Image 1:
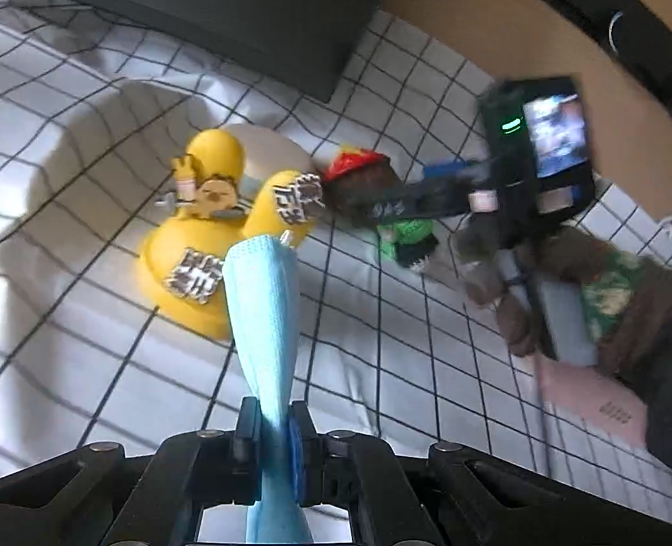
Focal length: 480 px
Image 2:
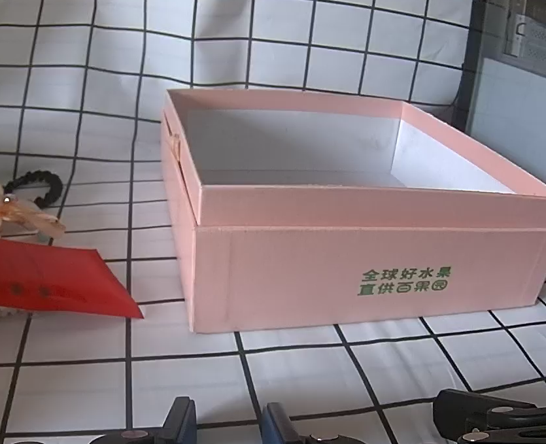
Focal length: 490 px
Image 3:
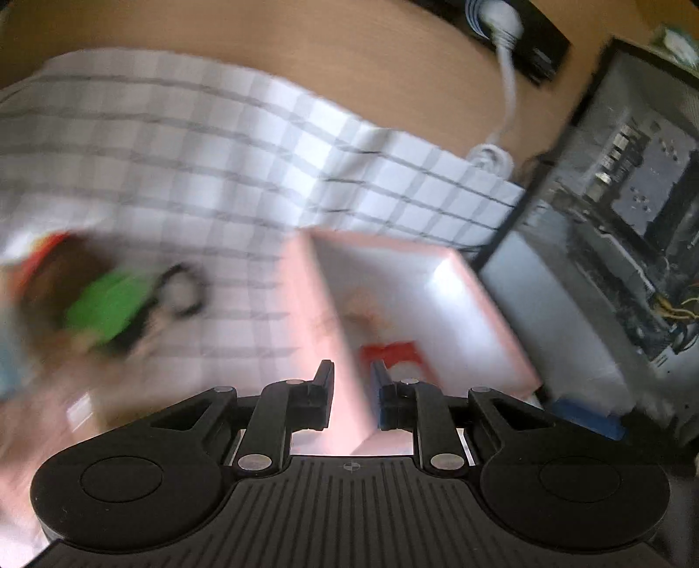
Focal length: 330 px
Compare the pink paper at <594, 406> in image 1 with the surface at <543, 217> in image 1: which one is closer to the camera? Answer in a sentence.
The surface at <543, 217> in image 1 is closest.
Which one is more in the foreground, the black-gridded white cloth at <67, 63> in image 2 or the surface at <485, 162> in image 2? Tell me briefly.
The surface at <485, 162> in image 2.
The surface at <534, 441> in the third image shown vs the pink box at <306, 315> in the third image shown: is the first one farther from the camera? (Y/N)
N.
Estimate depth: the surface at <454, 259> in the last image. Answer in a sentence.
The depth is 38.4 cm.
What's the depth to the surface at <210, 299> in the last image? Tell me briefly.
27.6 cm from the camera.
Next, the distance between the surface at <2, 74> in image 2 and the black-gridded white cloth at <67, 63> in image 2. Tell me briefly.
Looks like 5.4 cm.
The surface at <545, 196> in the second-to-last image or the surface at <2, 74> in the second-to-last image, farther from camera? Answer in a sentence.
The farther one is the surface at <2, 74> in the second-to-last image.
